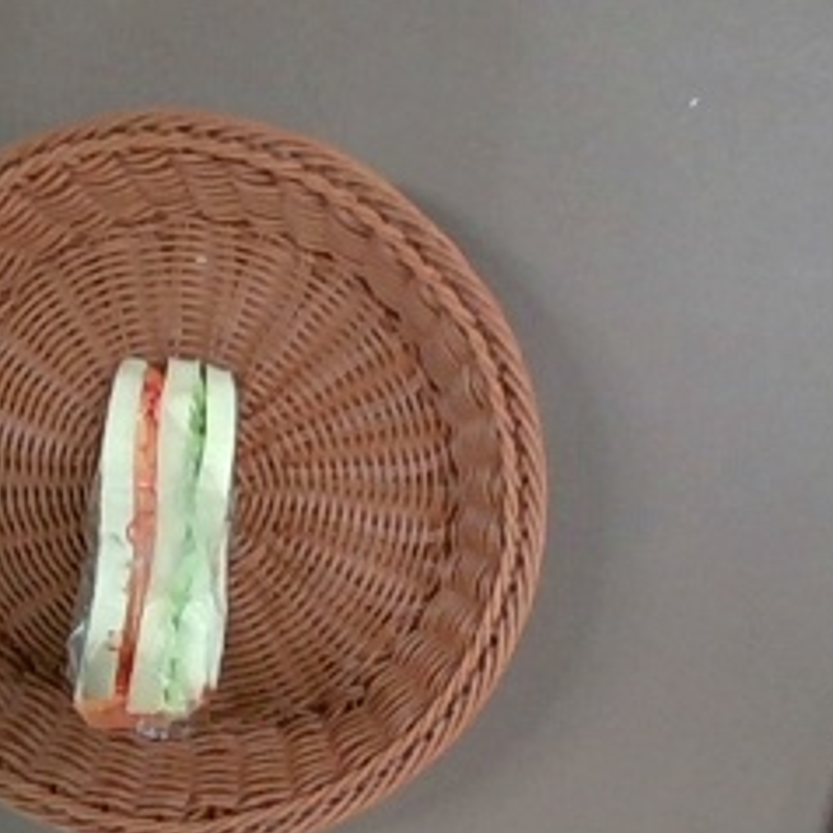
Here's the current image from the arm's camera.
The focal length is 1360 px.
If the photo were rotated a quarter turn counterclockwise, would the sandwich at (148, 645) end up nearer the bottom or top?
bottom
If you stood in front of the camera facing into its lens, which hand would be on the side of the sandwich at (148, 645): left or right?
right
